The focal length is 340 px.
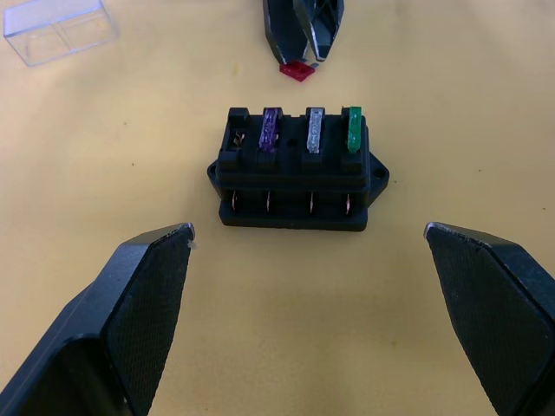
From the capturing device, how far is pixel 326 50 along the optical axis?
0.633 ft

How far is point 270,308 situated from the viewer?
133 millimetres

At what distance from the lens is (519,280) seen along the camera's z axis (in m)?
0.065

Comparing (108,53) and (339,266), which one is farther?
(108,53)

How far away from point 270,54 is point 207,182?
0.097 meters

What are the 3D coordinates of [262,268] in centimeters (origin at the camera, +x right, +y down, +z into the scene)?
(-0.7, 2.6, 14.3)

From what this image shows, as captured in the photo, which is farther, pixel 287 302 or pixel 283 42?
pixel 283 42

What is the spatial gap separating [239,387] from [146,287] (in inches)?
2.73

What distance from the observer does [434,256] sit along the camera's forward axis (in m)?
0.099

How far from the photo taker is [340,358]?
0.120 m

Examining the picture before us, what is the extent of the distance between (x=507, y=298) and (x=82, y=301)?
81 mm

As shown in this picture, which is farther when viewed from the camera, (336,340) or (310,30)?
(310,30)

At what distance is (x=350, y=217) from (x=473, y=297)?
6.4 cm

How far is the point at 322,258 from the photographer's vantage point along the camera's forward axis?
5.64 inches

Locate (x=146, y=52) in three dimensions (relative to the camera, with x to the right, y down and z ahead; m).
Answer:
(-0.087, -0.102, 0.223)

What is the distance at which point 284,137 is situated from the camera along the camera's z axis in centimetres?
13.9

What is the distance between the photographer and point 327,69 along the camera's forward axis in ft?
0.655

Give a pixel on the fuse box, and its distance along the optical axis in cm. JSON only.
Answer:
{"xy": [297, 167], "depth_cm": 13.2}
